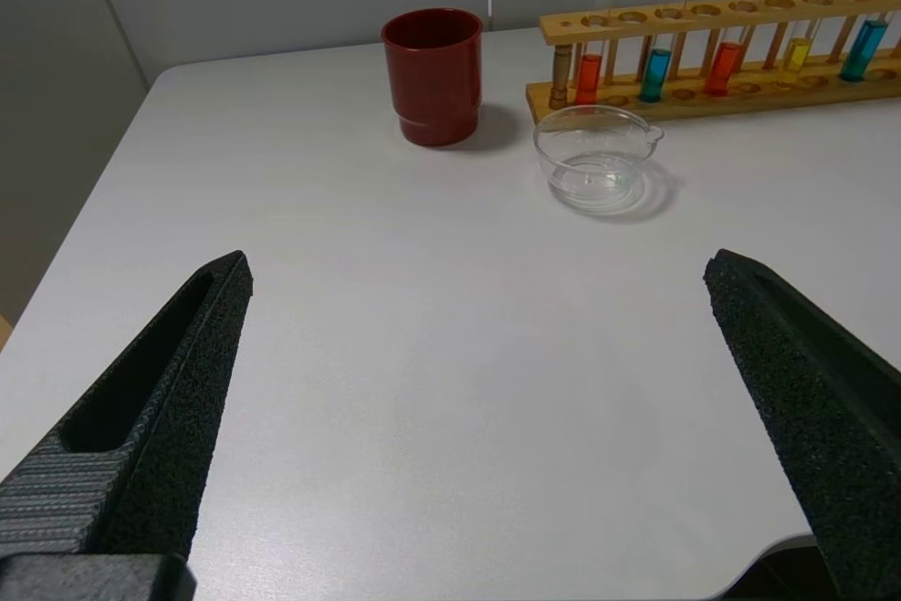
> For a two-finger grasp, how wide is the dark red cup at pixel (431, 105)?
7.3 cm
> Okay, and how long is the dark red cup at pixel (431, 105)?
11.4 cm
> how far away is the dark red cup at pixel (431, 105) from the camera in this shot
47.6 cm
